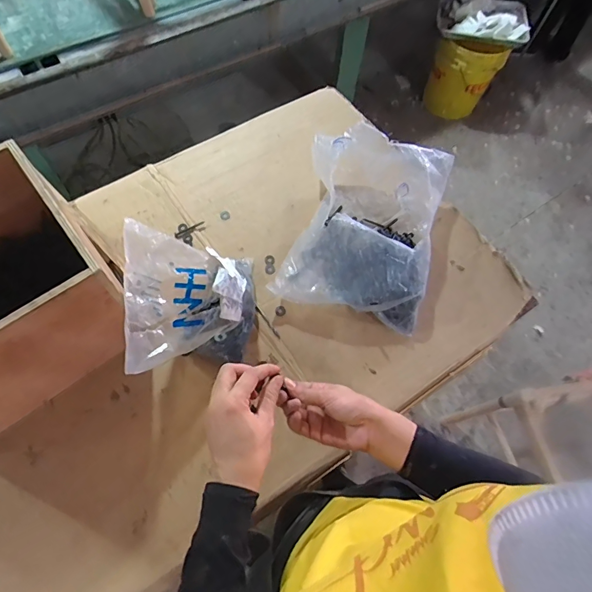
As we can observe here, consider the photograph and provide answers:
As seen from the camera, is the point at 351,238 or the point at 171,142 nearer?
the point at 351,238

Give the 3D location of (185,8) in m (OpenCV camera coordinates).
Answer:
(-0.361, -0.944, 1.300)

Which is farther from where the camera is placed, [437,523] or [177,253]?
[177,253]

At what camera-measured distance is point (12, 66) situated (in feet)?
3.768

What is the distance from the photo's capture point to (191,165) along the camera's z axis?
33.46 inches

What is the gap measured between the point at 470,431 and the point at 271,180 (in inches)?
43.19

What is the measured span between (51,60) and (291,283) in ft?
3.556

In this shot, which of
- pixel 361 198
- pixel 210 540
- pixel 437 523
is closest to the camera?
pixel 437 523

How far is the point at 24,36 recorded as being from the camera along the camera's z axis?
1202mm

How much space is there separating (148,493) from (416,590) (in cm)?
47.8

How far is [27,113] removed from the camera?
3.874 feet

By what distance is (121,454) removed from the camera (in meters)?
0.621

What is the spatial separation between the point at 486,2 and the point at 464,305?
181.6 cm

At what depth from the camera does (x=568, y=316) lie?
1.462 m

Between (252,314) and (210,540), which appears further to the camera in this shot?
(252,314)

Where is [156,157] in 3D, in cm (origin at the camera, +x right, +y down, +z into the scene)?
(-62.0, -61.9, 178.3)

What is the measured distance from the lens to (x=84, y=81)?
1.237 m

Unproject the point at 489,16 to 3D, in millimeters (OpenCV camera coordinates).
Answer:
(868, -1256, 1805)

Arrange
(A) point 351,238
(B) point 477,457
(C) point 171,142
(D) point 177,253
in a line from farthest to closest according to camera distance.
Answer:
(C) point 171,142 → (A) point 351,238 → (D) point 177,253 → (B) point 477,457

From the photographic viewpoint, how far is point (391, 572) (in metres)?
0.267

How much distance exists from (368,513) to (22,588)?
1.621ft

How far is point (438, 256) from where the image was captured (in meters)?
0.756

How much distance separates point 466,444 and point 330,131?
110.9 centimetres
